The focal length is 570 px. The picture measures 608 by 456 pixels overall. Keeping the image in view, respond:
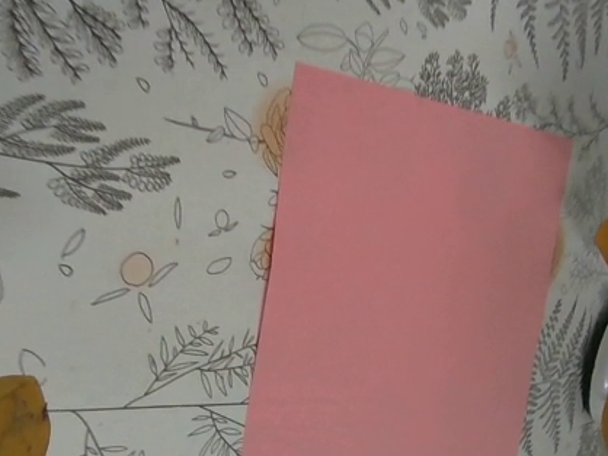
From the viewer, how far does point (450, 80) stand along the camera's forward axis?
226 millimetres

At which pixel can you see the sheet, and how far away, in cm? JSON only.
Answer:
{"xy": [413, 304], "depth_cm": 23.8}

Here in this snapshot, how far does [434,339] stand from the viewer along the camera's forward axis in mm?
252

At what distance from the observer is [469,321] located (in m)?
0.27

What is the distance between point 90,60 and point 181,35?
0.083ft

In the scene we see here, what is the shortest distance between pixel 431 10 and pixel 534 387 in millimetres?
223

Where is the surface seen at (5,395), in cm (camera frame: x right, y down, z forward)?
(-4.4, 2.5, 8.6)

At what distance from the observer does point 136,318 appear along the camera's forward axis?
15.8 centimetres

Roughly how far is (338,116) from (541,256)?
170 millimetres

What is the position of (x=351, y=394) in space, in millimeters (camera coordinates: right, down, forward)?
(18, 63, 223)

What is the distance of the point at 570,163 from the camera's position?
307mm

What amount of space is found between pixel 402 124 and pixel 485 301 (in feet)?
0.36

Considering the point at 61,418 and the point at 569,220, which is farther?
the point at 569,220

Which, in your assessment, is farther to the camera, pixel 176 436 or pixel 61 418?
pixel 176 436

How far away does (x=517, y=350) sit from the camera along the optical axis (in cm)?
30.4

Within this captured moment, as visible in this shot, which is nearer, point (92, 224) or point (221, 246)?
point (92, 224)

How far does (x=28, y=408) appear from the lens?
0.305ft

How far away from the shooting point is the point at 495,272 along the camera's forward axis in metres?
0.28
